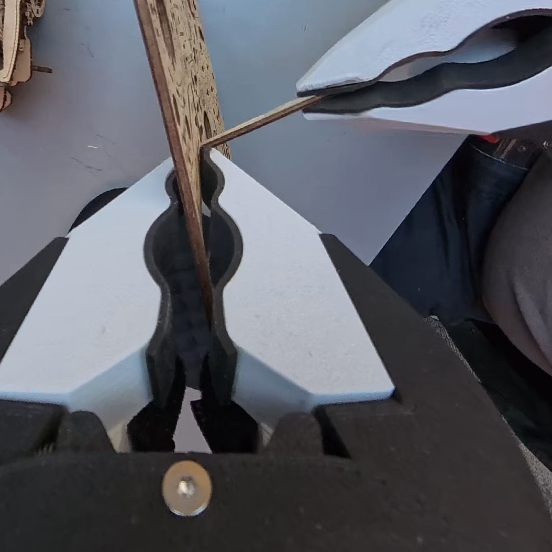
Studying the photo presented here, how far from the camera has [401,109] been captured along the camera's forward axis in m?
0.145

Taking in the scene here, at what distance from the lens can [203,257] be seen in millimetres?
108

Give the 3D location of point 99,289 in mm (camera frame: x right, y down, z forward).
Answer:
(-35, 2, 79)

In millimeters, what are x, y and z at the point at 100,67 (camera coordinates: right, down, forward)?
(-107, -129, 225)

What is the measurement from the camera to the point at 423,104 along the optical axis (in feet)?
0.472

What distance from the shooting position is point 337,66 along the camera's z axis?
0.140 metres

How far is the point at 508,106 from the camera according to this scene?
148 millimetres

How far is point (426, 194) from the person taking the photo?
474mm

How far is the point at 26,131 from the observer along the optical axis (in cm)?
23.5

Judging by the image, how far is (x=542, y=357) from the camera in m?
0.482

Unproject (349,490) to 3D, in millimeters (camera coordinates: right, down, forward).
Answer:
(8, 24, 58)

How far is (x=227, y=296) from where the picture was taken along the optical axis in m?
0.082
